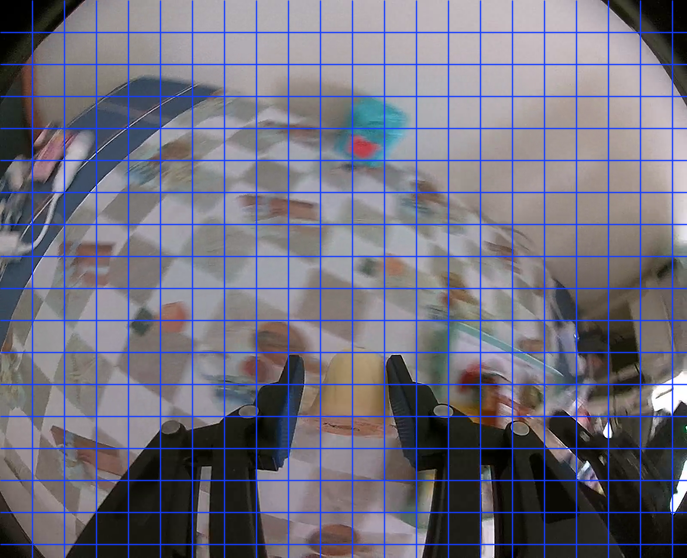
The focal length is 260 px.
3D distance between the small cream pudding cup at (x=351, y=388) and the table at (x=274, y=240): 202 millimeters
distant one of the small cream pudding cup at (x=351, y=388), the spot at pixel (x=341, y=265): the spot at pixel (x=341, y=265)
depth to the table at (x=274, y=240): 267 millimeters
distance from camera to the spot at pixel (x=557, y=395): 321 millimeters
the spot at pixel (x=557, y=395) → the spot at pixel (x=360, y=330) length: 389 millimeters
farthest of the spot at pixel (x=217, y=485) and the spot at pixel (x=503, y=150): the spot at pixel (x=503, y=150)
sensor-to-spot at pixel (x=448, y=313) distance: 314 millimeters
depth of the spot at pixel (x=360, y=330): 263 millimeters
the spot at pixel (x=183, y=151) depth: 268 millimeters
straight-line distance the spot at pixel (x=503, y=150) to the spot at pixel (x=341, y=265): 343 millimeters
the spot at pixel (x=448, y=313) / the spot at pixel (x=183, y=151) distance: 411 millimeters
